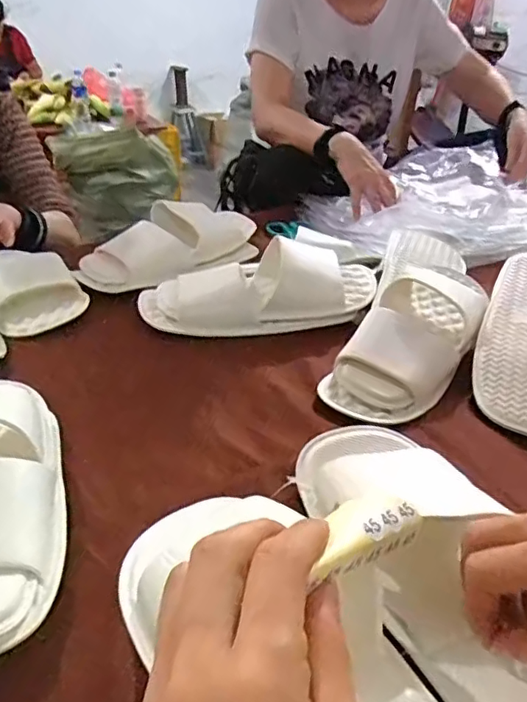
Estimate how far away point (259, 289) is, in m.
0.630
